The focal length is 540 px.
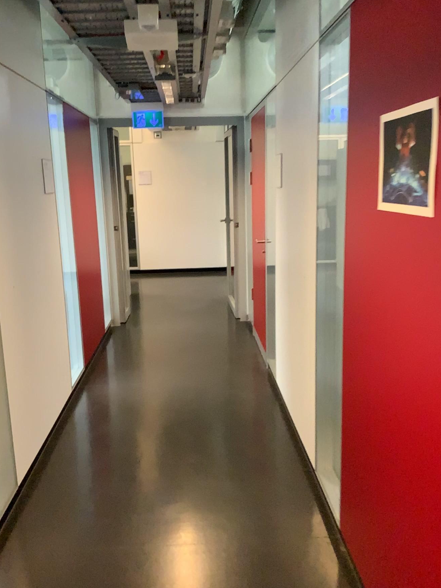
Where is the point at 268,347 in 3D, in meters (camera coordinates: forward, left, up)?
(4.37, -0.39, -0.43)

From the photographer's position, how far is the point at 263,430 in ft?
11.2

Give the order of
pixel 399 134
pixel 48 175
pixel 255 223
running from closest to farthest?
pixel 399 134 → pixel 48 175 → pixel 255 223

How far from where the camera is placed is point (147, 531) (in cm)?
246

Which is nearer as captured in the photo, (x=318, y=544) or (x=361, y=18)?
(x=361, y=18)

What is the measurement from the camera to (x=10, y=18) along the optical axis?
112 inches

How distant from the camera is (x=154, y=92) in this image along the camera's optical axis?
15.1 feet

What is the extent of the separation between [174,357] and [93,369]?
72 cm

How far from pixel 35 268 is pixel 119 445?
1.16 metres

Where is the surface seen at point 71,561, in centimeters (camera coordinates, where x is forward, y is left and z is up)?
(227, 62, -112)

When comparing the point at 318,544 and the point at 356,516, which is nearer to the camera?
the point at 356,516

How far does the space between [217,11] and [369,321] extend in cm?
169

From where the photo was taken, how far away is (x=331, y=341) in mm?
2496

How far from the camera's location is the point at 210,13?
2.55 meters

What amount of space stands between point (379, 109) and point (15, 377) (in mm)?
2099

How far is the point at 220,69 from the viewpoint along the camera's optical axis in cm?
453

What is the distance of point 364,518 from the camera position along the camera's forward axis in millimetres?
1977

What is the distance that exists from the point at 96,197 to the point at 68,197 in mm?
847

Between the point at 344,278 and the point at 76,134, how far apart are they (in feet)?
9.65

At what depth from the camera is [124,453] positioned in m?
3.17

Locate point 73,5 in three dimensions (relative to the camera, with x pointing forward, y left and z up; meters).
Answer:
(2.33, 0.64, 1.26)

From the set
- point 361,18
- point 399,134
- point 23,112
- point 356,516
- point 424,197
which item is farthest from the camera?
point 23,112

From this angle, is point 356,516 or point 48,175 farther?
point 48,175
